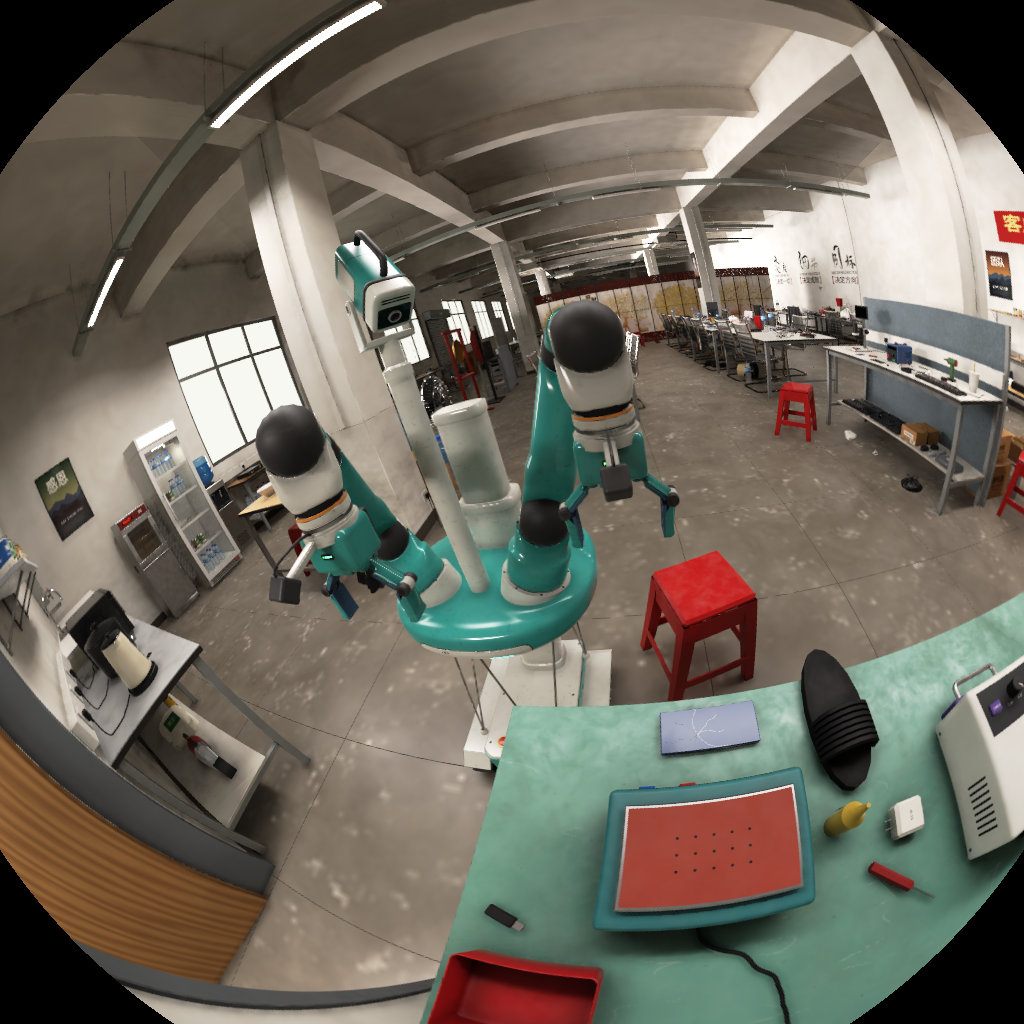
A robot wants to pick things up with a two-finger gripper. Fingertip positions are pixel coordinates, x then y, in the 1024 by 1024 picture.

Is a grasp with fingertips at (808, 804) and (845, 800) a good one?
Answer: No

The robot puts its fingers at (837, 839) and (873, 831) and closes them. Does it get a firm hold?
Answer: No

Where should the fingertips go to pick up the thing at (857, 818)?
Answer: [[850, 797], [860, 829]]

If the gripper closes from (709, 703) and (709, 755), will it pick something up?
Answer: Yes

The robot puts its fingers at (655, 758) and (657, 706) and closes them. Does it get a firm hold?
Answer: No

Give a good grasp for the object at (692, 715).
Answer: [[706, 703], [712, 754]]

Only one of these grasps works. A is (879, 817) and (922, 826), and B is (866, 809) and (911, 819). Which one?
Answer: A

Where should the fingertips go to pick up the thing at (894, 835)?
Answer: [[887, 802], [916, 837]]

